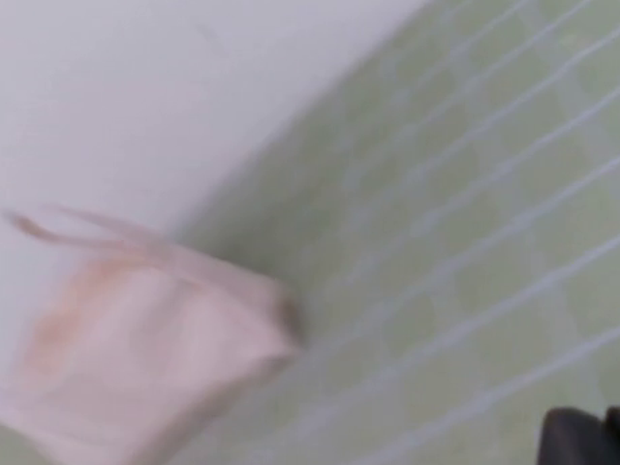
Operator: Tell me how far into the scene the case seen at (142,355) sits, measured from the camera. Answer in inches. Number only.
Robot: 17.7
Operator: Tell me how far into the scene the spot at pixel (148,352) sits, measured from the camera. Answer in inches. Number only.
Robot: 17.6
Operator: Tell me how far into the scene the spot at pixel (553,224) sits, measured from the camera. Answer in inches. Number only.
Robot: 15.3
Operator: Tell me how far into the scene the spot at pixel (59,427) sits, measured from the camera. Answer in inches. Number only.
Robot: 19.6
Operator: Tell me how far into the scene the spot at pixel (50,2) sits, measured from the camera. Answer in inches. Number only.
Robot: 22.4
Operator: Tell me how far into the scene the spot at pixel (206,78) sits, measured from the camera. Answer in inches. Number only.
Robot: 24.5
